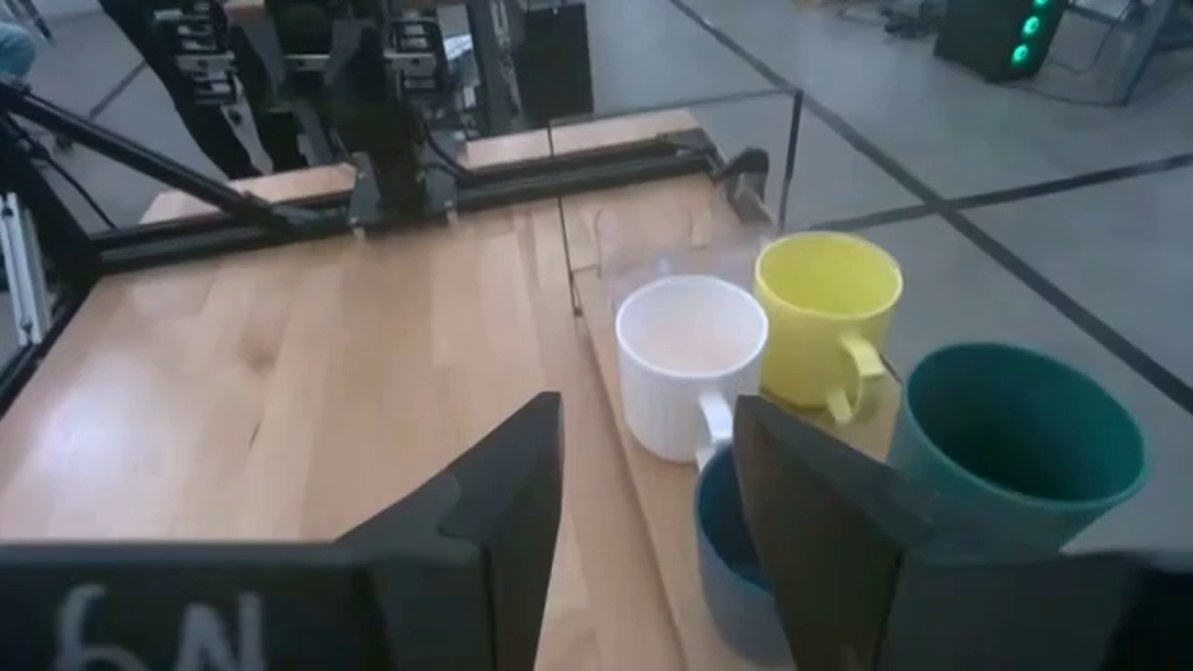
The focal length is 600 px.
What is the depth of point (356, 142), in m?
0.630
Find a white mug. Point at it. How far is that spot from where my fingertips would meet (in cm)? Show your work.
Where the fingertips would meet: pixel (651, 433), depth ≈ 10.9 cm
White mug: pixel (690, 351), depth ≈ 35.4 cm
Ahead = object depth - fingertip depth = 35.4 - 10.9 = 24.5 cm
Right of the fingertips ≈ 4.6 cm
Down from the fingertips ≈ -0.7 cm
Straight-line distance = √(ahead² + right² + down²) = √(24.5² + 4.6² + (-0.7)²) = 24.9 cm
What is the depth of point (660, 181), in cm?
72.1
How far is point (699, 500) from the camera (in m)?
0.245
